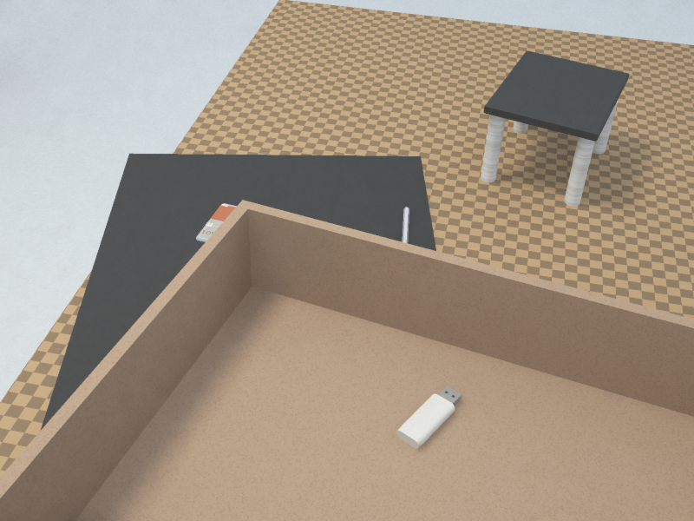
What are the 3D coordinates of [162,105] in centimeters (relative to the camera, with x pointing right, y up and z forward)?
(-44.6, 37.5, 208.3)

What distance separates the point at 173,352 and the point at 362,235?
0.147 m

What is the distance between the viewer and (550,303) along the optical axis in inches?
21.73

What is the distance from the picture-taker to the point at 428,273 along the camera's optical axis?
1.890ft

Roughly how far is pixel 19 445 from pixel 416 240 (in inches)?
13.29

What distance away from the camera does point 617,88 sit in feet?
2.489

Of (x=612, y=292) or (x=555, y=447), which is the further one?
(x=612, y=292)

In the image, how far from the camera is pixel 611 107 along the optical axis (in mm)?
732

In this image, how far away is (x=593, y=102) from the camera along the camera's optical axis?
0.737 meters

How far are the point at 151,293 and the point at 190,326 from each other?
0.093 meters

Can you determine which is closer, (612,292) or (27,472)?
(27,472)

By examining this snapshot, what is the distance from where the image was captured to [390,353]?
1.965 feet

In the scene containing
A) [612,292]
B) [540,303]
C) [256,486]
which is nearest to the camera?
[256,486]

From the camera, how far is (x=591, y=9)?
2603 mm

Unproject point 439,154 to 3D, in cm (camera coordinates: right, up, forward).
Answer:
(8.7, 10.0, 81.2)

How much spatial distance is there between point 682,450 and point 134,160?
518 mm

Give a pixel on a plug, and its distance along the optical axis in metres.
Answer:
[428, 417], 0.546 metres

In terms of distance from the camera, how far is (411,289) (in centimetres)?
59.0
